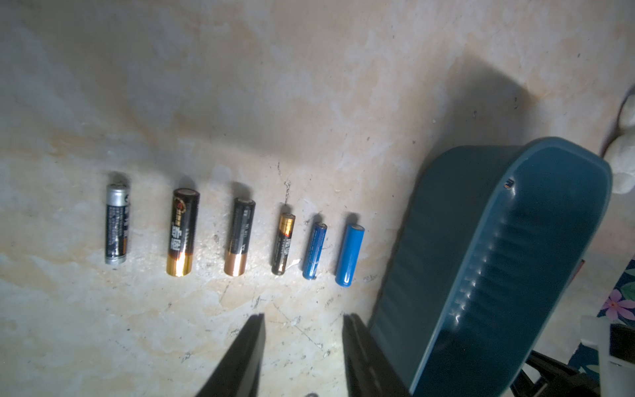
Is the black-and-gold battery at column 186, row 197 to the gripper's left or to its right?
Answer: left
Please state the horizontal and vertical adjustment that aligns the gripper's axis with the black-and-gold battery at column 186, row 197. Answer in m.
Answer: left 0.069 m; up 0.033 m
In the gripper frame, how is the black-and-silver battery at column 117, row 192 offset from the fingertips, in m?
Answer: left 0.100 m; up 0.039 m; forward 0.043 m
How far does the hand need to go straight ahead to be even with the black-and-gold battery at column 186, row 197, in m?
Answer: roughly 0.049 m
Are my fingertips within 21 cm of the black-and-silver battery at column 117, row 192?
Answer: yes
